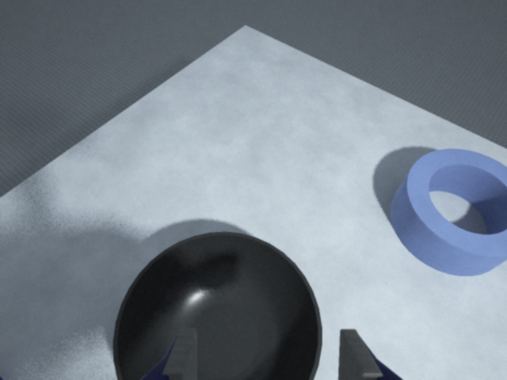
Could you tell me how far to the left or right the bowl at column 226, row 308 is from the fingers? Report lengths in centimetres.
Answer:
2.9 left
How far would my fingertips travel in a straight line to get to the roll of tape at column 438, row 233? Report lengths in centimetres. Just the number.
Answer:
21.4
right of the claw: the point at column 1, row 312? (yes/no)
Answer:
no
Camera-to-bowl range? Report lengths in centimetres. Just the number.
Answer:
31.2
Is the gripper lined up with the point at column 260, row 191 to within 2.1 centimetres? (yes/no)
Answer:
no
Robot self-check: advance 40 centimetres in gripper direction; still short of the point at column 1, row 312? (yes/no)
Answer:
no
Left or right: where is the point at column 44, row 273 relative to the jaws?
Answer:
left
